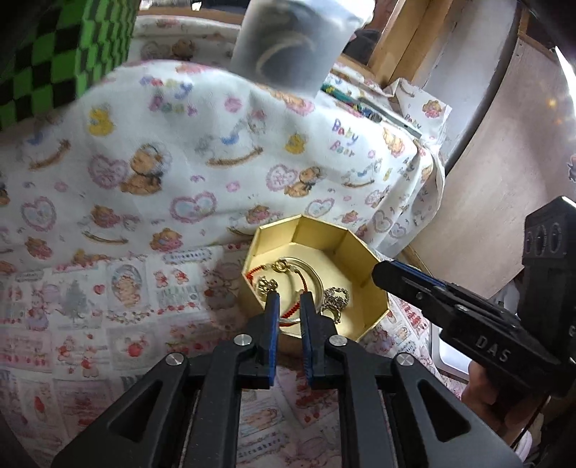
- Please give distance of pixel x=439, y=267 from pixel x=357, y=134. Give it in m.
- around 0.286 m
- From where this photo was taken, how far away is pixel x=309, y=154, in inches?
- around 6.4 in
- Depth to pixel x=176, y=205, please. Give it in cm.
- around 14.7 cm
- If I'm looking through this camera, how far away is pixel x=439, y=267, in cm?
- around 31.1 cm
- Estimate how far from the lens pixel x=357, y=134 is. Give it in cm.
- around 16.1 cm
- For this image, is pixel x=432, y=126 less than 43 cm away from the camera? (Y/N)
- Y
